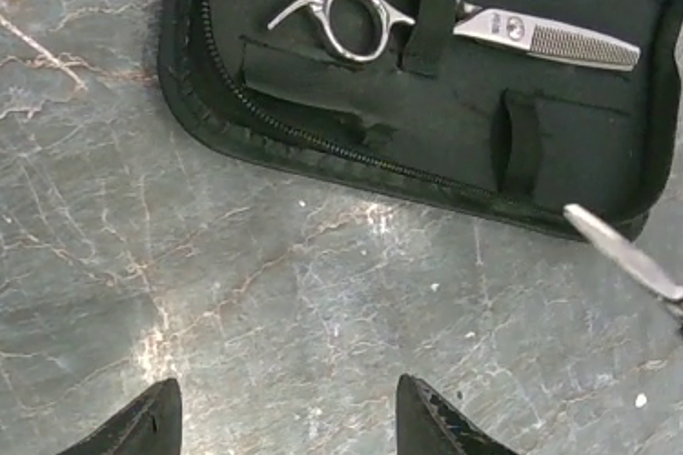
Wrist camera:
<question>State whether the silver scissors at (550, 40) appears to the right or left of the fingertips in the image. Answer in JSON.</question>
<answer>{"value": "right"}</answer>
<question>So in this frame, is the gripper off to the right or the left of the case at (461, 124)? Answer in JSON.</question>
<answer>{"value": "left"}</answer>
<question>Does forward motion of 300 mm put the gripper's fingertips on the far side of the point level with the silver scissors? Answer in JSON.</question>
<answer>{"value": true}</answer>
<question>can you tell me if the silver scissors is down or up from the case at (461, 124) in the picture? Answer in JSON.</question>
<answer>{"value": "up"}</answer>
<question>So if the arm pushes the gripper 61 mm forward, do the fingertips end up past the case at (461, 124) or not? Answer in JSON.</question>
<answer>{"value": false}</answer>
